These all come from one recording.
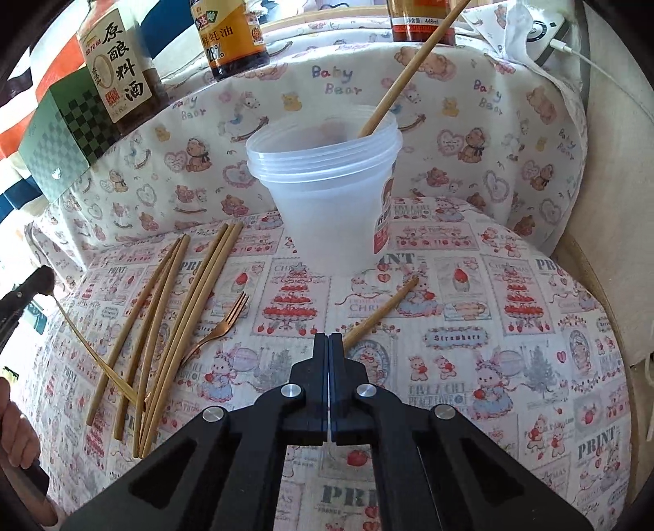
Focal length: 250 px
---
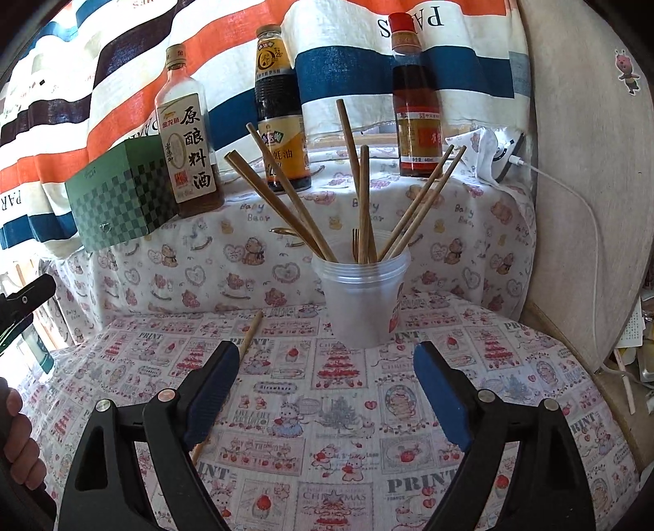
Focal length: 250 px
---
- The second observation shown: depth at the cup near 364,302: 8.8 inches
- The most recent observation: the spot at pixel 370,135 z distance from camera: 15.1 inches
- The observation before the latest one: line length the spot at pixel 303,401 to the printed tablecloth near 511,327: 5.7 inches
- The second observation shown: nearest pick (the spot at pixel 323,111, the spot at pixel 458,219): the spot at pixel 323,111
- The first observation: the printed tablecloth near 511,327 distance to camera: 5.3 inches
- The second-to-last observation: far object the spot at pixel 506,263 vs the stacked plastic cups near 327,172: the spot at pixel 506,263
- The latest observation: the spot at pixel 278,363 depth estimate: 9.9 inches
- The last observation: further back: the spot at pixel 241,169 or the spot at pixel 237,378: the spot at pixel 237,378
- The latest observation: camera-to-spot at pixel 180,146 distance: 9.6 inches
